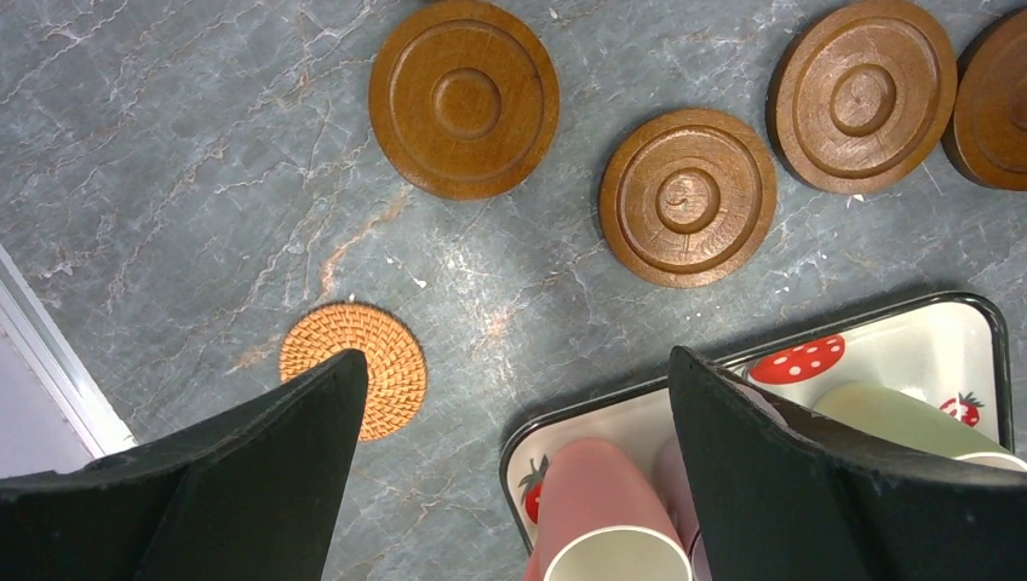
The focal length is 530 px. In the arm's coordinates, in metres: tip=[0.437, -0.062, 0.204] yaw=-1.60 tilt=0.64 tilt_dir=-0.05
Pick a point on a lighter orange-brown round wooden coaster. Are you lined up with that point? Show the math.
Lighter orange-brown round wooden coaster: pixel (465, 90)
Where the gripper would land if lowered vertically: (513, 250)
Error right in the image ≈ -0.026 m
Error up in the image ≈ 0.095 m
Image right, in the arm's axes = (cos(yaw), sin(yaw)) = (cos(-1.60), sin(-1.60)) = (-0.029, -1.000)
Image up, in the arm's axes = (-sin(yaw), cos(yaw)) = (1.000, -0.029)
Move = error right × image right + error up × image up = -0.026 × (-0.029, -1.000) + 0.095 × (1.000, -0.029) = (0.096, 0.023) m
Target = tip + move = (0.437, -0.062) + (0.096, 0.023) = (0.533, -0.039) m
Distance to move = √(0.096² + 0.023²) = 0.099 m
Lined up (within 0.02 m)? 0.099 ≥ 0.02, so no
